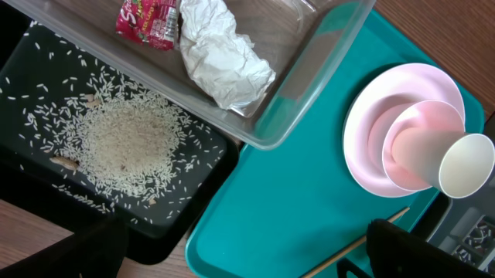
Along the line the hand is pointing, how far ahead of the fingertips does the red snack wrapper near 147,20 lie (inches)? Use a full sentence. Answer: The remaining forward travel before the fingers are even with the red snack wrapper near 147,20 is 8.4 inches.
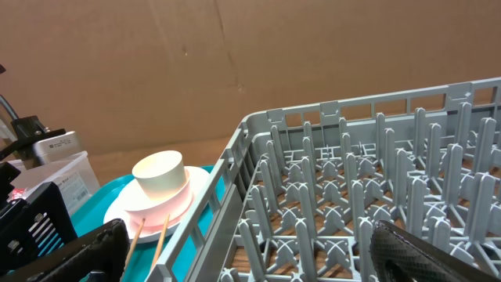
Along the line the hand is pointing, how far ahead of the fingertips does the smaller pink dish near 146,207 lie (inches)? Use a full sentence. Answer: The remaining forward travel before the fingers are even with the smaller pink dish near 146,207 is 8.5 inches.
